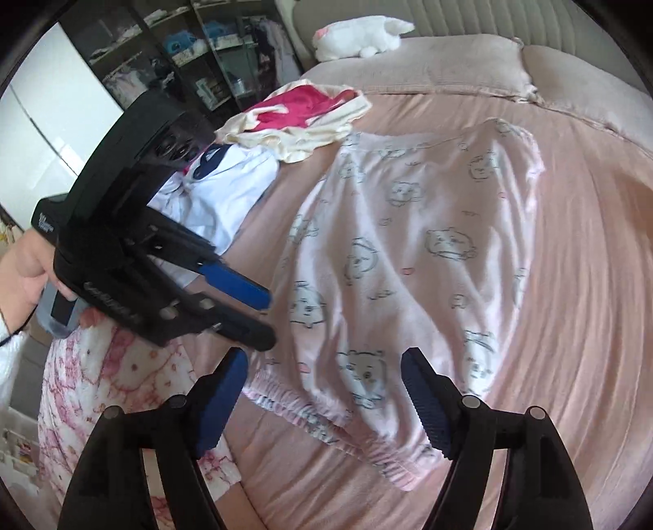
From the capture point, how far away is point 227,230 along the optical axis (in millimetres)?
311

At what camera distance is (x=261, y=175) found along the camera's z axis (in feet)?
1.042

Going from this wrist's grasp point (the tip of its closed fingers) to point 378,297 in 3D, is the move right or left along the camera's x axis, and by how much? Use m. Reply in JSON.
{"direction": "right", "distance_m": 0.036}

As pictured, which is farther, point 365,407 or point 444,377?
point 365,407

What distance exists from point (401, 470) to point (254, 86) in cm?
177.5

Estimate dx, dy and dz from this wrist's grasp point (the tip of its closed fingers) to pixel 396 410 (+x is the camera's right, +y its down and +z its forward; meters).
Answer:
(0.039, 0.038, 0.000)

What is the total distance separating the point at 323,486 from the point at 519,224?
0.259 meters

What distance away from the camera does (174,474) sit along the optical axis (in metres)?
0.041

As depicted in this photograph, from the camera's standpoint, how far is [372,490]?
127 millimetres

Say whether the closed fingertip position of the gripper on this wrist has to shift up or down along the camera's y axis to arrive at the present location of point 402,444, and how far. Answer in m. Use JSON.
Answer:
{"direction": "down", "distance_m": 0.056}

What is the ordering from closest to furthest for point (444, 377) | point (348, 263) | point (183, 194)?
1. point (444, 377)
2. point (348, 263)
3. point (183, 194)

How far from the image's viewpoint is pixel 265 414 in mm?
184

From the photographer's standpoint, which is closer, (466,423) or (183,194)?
(466,423)

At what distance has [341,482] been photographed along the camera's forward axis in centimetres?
13.7

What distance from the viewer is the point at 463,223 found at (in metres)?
0.199

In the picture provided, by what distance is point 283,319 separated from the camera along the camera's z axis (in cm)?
21.4

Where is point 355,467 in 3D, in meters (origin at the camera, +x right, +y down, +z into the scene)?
(0.020, 0.129, 0.140)

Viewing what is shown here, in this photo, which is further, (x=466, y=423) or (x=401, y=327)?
(x=401, y=327)

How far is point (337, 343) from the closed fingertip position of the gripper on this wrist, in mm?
48

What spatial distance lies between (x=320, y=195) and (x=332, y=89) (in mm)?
330

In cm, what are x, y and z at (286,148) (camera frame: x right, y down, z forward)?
(-6.0, -20.4, 34.2)

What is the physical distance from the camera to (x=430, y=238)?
206 millimetres

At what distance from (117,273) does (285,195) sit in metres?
0.273

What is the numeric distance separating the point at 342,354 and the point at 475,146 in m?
0.270

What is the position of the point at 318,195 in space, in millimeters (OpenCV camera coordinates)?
(-10, -106, 292)

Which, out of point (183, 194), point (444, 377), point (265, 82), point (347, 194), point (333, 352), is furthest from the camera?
point (265, 82)

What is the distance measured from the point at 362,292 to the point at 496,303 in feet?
0.328
